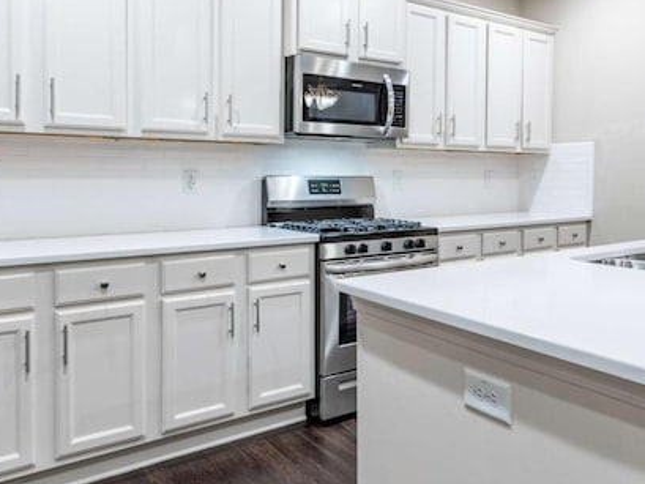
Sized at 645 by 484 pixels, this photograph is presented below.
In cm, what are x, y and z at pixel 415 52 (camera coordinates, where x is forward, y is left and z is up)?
(383, -59, 120)

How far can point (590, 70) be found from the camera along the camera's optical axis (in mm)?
4304

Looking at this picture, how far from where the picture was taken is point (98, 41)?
2792mm

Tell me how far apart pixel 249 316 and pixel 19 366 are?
3.03 ft

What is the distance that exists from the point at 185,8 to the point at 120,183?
92 cm

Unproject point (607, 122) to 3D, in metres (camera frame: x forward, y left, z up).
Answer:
(4.20, -2.05, 0.86)

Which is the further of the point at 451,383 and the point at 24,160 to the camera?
the point at 24,160

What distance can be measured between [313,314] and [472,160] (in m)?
2.13

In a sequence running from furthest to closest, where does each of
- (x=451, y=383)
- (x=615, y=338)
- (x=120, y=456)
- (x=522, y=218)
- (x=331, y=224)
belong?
1. (x=522, y=218)
2. (x=331, y=224)
3. (x=120, y=456)
4. (x=451, y=383)
5. (x=615, y=338)

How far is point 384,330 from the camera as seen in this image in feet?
5.70

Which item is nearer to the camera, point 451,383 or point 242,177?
point 451,383

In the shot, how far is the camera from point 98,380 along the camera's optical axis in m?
2.58

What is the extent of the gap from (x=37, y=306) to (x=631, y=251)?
233cm

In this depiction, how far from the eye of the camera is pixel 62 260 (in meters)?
2.46

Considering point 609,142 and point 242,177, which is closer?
point 242,177

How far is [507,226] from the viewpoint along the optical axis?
389 cm

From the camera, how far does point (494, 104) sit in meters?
4.23

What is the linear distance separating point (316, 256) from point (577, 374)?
78.9 inches

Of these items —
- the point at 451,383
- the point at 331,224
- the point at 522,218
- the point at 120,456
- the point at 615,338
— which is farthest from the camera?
the point at 522,218

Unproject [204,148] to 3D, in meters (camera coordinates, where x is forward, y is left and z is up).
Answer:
(3.40, 0.63, 0.50)

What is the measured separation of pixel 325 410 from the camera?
123 inches

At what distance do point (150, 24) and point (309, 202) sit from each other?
51.0 inches

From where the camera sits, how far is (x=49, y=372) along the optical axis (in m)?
2.48
